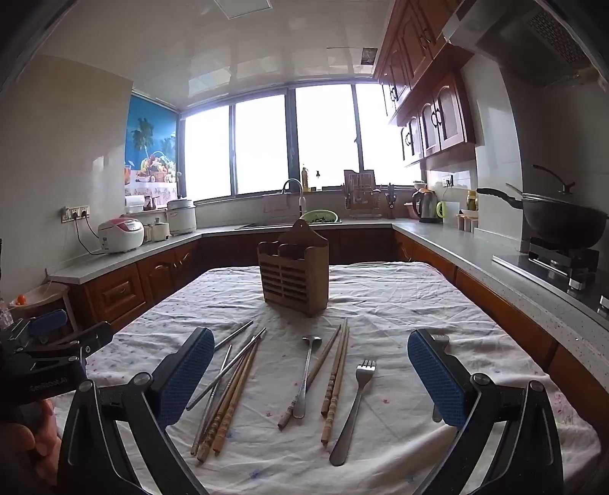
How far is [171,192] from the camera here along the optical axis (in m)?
2.190

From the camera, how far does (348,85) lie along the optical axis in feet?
6.329

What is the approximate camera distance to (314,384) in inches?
10.68

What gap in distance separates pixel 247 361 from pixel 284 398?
9.4cm

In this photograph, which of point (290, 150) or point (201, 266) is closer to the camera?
point (201, 266)

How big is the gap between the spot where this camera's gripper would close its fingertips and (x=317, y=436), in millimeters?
155

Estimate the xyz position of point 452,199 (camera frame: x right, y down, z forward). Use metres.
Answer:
(1.109, -0.479, 1.531)

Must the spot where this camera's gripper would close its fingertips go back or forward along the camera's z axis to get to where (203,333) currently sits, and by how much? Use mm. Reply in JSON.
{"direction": "back", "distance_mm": 33}

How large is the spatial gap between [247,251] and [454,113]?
5.287 ft

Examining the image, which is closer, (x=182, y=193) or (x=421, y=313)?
(x=421, y=313)

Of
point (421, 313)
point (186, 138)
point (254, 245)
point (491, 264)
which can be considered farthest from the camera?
point (186, 138)

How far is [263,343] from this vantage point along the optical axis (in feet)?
1.217

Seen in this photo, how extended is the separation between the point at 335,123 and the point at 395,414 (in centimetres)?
243.5

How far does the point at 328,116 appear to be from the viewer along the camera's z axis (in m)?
2.059

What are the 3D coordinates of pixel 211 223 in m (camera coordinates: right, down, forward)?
(-1.024, -0.399, 2.279)

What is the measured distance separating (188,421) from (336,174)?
2278 millimetres

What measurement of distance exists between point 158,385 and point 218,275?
74.5cm

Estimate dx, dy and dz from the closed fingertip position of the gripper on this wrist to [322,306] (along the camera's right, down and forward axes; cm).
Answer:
(2.5, 5.7, 35.4)

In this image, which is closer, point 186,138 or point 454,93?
point 454,93

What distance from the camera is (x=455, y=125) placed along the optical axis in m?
0.879

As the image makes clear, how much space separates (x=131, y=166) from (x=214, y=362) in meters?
2.138

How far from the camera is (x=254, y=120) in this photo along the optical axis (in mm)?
2143

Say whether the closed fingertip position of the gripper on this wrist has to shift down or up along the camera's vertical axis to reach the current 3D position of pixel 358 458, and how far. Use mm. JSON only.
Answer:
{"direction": "down", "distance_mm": 147}

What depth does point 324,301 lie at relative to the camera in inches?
19.16

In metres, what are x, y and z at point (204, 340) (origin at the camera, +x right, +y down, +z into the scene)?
(-0.048, 0.036, 0.096)

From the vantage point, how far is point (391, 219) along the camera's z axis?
178.7cm

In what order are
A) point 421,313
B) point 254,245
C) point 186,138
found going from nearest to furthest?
point 421,313, point 254,245, point 186,138
